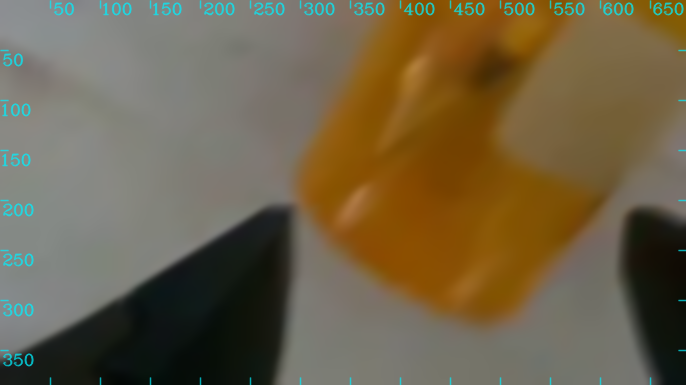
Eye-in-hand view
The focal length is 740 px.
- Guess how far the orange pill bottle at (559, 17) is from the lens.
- 3.7 in.
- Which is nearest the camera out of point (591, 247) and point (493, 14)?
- Point (493, 14).
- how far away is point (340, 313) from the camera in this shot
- 5.4 in.
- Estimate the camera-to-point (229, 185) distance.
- 5.2 in.
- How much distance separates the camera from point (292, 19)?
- 4.8 in.
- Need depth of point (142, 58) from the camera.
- 4.9 in.
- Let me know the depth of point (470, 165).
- 3.9 in.
